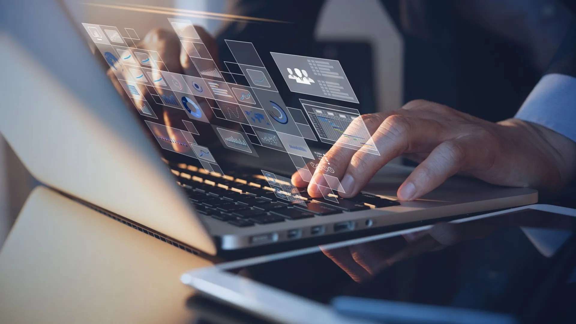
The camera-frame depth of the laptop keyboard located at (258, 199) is 51.5 cm.
